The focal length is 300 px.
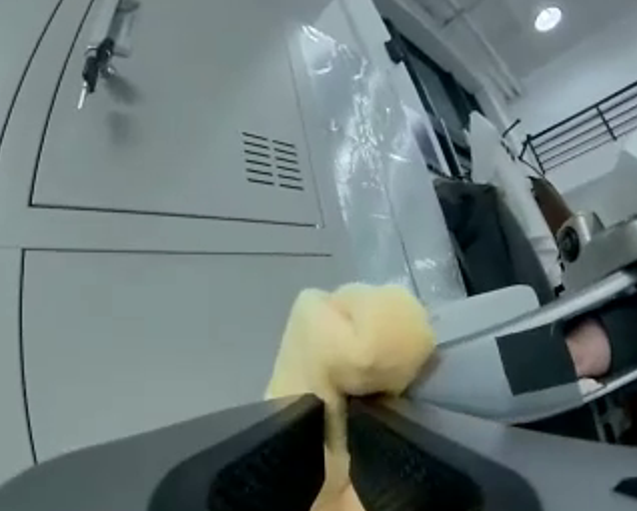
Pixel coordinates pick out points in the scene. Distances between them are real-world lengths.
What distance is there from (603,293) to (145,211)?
26.7cm

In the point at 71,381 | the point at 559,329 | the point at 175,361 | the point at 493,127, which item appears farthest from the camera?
the point at 493,127

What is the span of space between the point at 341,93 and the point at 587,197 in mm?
6820

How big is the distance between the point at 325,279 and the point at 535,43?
6596 millimetres

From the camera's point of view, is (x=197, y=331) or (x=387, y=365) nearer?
(x=387, y=365)

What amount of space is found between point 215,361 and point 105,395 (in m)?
0.079

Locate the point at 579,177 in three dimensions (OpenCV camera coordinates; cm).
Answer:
(481.0, -142.9, 438.4)

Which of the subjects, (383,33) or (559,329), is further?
(383,33)

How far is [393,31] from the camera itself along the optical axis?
3225mm

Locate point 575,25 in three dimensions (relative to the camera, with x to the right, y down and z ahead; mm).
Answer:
(4586, -4148, 3532)

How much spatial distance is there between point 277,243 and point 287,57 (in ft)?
0.954

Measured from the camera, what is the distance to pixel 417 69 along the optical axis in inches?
139.48

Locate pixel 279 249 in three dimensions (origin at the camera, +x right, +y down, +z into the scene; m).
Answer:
(-0.036, -0.006, 0.279)

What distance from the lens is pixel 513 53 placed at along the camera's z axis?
4226mm

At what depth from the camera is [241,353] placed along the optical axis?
0.745 ft

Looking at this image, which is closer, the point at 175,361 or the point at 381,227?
the point at 175,361

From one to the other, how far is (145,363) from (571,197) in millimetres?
6833

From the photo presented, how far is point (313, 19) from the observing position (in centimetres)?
119.8

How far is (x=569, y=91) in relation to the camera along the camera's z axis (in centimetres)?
421.0

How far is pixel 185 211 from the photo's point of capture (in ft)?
0.768

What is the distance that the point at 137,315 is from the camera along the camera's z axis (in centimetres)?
19.0

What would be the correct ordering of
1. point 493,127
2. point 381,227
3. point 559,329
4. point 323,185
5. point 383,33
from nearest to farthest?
1. point 559,329
2. point 323,185
3. point 381,227
4. point 493,127
5. point 383,33

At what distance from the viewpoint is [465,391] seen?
9.0 cm
